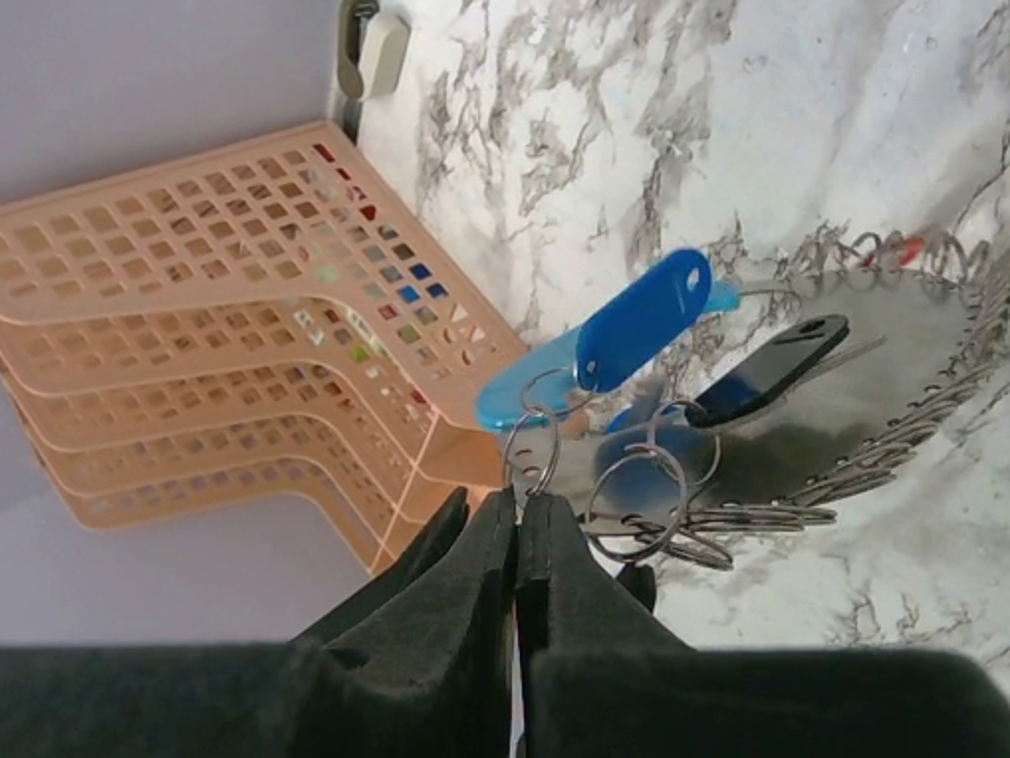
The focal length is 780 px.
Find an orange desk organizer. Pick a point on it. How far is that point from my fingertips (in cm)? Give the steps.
Where the fingertips would meet: pixel (525, 508), depth ≈ 14.9 cm
Orange desk organizer: pixel (233, 324), depth ≈ 58.6 cm
Forward = object depth - fingertip depth = 58.6 - 14.9 = 43.7 cm
Right of the fingertips ≈ -24.0 cm
Down from the fingertips ≈ -8.4 cm
Total distance = √(forward² + right² + down²) = √(43.7² + (-24.0)² + (-8.4)²) = 50.6 cm
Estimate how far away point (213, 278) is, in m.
0.511
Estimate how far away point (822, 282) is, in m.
0.371
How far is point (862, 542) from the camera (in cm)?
42.9
